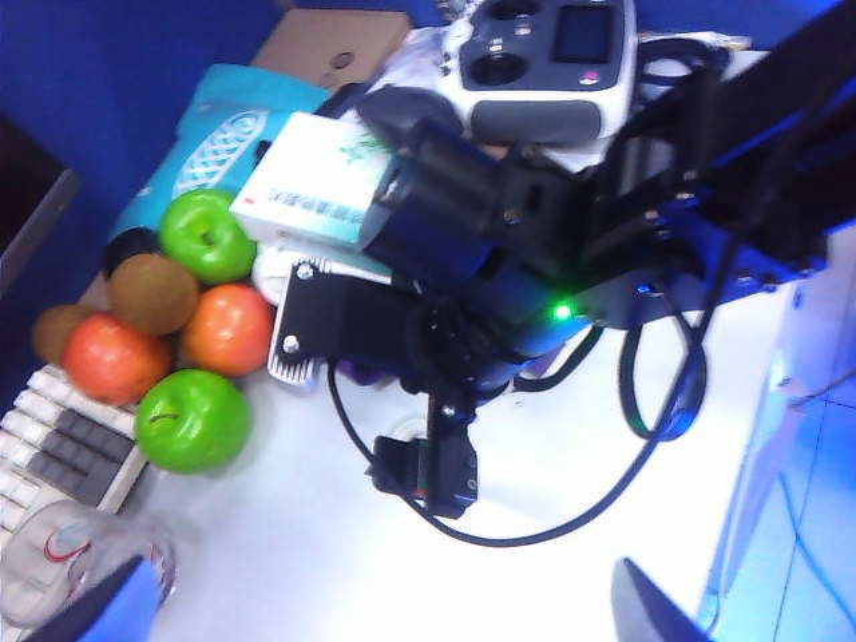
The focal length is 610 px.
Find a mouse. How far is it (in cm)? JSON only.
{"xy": [391, 110], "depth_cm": 44.8}
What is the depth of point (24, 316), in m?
0.559
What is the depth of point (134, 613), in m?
0.086
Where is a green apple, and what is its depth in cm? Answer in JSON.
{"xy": [191, 427], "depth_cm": 44.9}
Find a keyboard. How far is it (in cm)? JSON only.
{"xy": [67, 444], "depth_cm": 49.9}
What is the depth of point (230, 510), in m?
0.480
